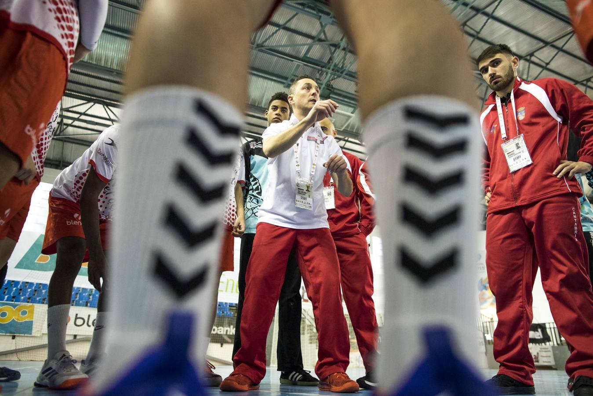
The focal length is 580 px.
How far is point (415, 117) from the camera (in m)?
1.12
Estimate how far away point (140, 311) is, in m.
1.06
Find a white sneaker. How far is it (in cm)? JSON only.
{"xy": [60, 373], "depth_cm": 240.1}
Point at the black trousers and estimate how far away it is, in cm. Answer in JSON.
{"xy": [285, 309], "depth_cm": 356.4}
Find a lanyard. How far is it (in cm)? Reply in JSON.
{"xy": [314, 159], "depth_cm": 317.1}
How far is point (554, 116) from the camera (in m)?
2.91
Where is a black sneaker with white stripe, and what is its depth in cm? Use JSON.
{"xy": [298, 378], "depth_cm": 326.8}
